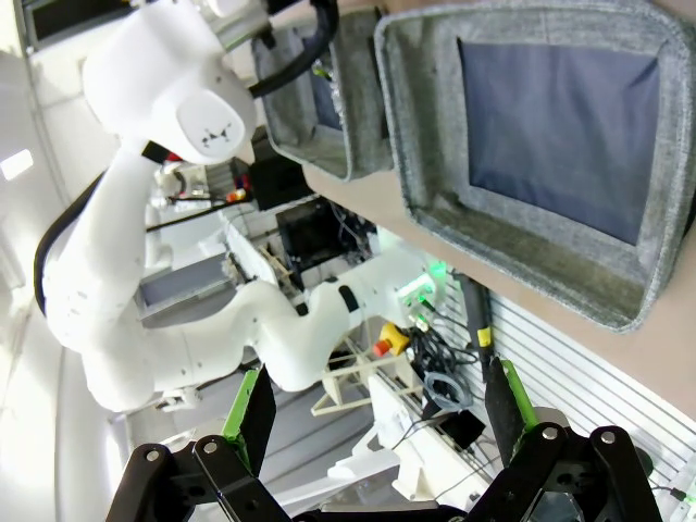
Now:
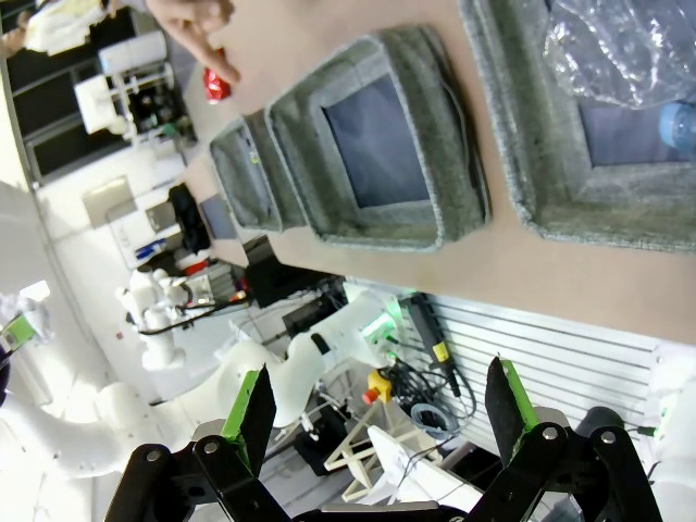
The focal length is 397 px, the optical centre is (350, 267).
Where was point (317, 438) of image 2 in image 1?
hidden
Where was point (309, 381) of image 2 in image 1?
[331, 341]
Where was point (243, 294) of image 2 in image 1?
[242, 192]
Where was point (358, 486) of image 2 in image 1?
[327, 401]
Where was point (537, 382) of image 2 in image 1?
[585, 403]
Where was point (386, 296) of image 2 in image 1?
[433, 256]
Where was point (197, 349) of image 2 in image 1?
[183, 241]
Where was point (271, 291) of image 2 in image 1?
[274, 194]
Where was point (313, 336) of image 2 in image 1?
[342, 289]
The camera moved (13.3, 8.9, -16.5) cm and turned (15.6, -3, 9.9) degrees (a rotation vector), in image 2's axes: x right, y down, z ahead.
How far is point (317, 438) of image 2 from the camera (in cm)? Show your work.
Match in image 1: hidden, so can't triangulate
Depth ~ 314.2 cm
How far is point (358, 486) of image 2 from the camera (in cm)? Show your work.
Match in image 1: (327, 401)
Lens distortion: too large to triangulate
Depth ~ 239.8 cm
